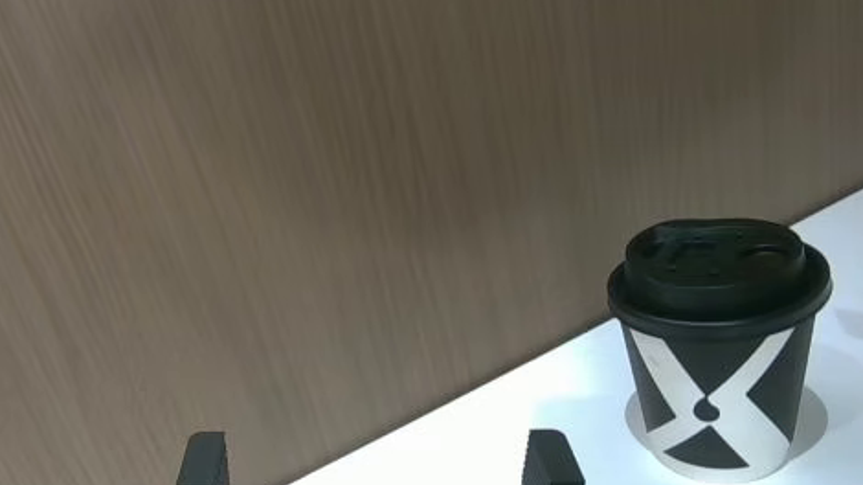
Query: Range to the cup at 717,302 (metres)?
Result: The camera is 0.292 m from the cup at 717,302.
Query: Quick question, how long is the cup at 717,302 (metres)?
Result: Around 0.121 m, longest side.
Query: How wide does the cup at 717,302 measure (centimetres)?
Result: I'd say 8.0 cm.
